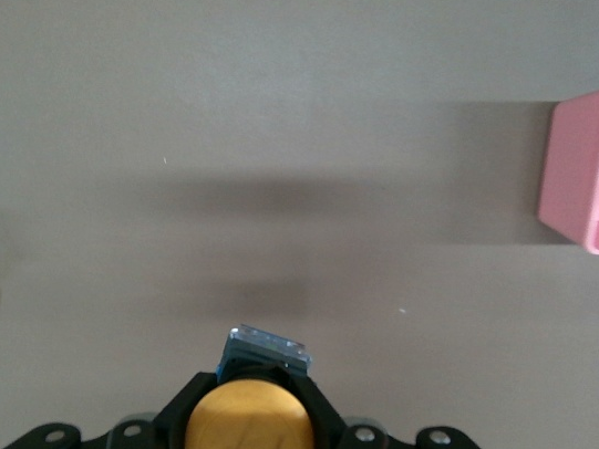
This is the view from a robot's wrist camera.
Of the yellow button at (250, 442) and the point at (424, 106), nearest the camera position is the yellow button at (250, 442).
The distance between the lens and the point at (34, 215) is 332 millimeters.
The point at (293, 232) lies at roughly 345 millimeters from the camera.
